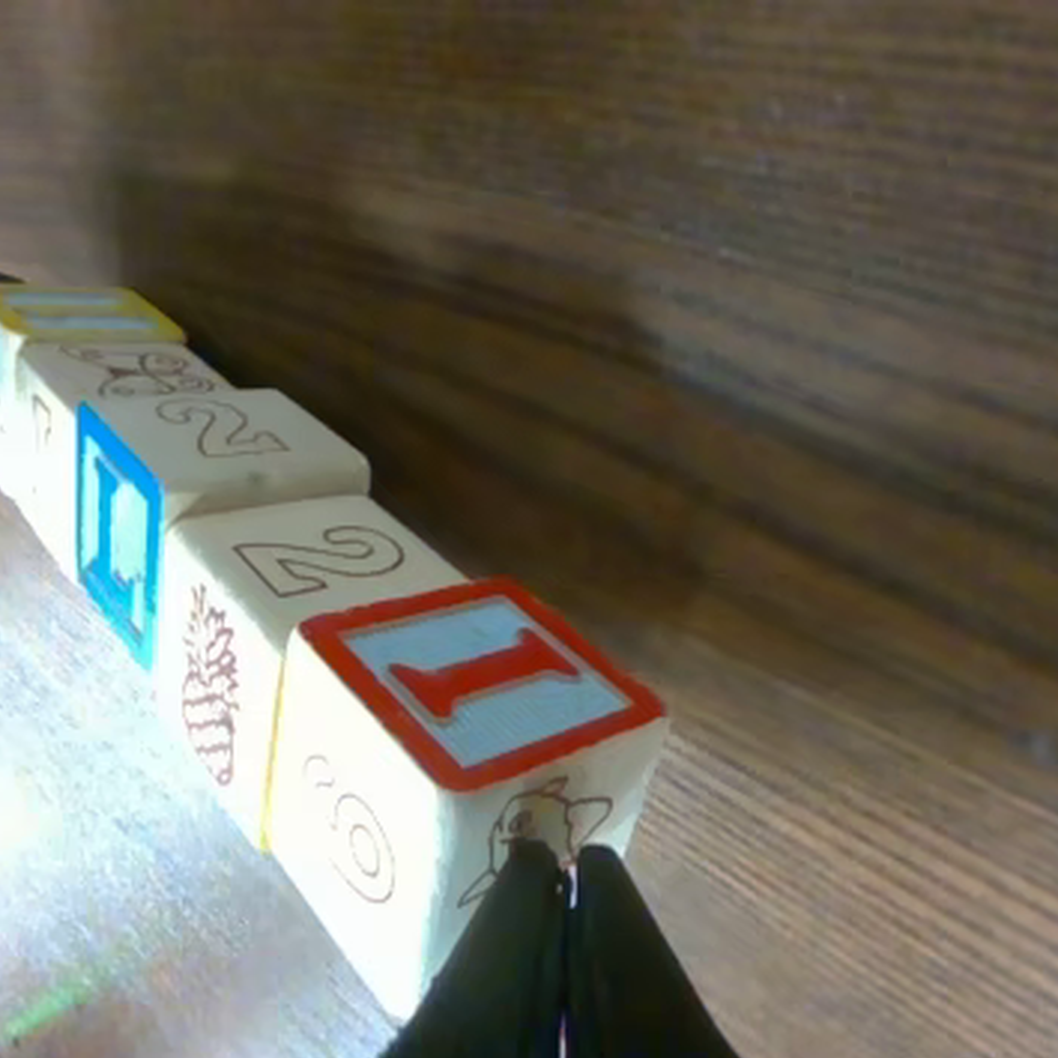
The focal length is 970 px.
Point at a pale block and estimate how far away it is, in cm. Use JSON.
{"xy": [467, 736], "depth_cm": 9.2}
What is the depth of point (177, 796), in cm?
22.1
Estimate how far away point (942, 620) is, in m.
0.103
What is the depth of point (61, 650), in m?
0.248
